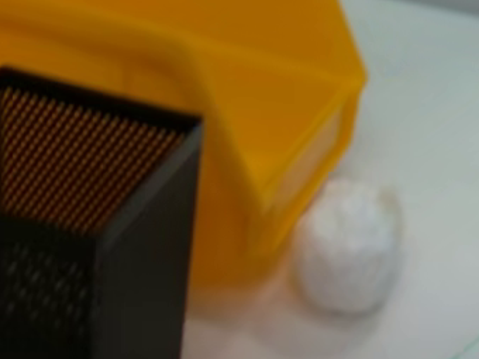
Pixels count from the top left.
To find the pen holder at <35, 196> in a copy of this photo flipped top-to-bottom, should you look on the right or left? left
If this photo were flipped top-to-bottom, on which side would the pen holder at <35, 196> appear, left or right? left
